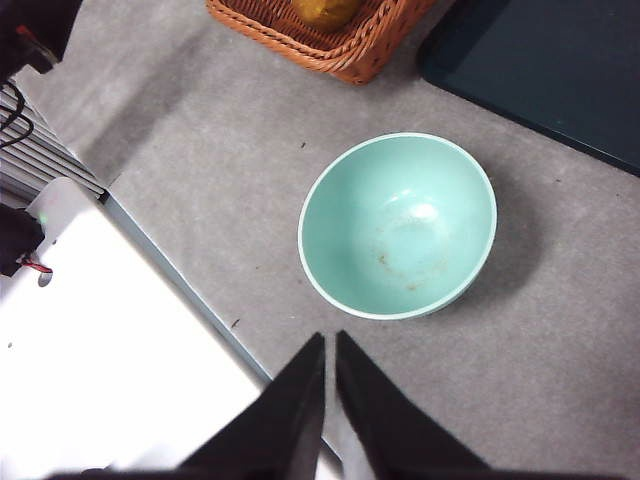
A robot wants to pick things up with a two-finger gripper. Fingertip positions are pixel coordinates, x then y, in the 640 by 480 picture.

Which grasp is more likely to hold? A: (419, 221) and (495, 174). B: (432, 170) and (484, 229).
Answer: A

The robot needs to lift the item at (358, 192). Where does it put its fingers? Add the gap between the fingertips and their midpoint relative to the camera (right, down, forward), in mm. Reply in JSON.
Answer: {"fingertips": [[349, 340], [368, 265]], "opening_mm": 50, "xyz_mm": [20, 41, 290]}

